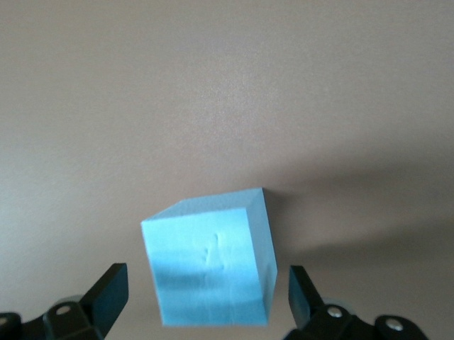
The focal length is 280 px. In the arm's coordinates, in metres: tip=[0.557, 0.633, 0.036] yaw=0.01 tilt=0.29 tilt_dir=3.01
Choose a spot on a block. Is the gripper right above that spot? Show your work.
Block: pixel (210, 265)
Where the gripper would land: (210, 270)
Offset right in the image ≈ 0.012 m
Offset up in the image ≈ 0.018 m
Image right, in the arm's axes = (cos(yaw), sin(yaw)) = (cos(0.01), sin(0.01)) = (1.000, 0.010)
Image up, in the arm's axes = (-sin(yaw), cos(yaw)) = (-0.010, 1.000)
Move = offset right × image right + offset up × image up = 0.012 × (1.000, 0.010) + 0.018 × (-0.010, 1.000) = (0.012, 0.018) m
New position = tip + move = (0.557, 0.633) + (0.012, 0.018) = (0.569, 0.651) m
Length of the move = √(0.012² + 0.018²) = 0.022 m
Lined up (within 0.02 m)? 0.022 ≥ 0.02, so no
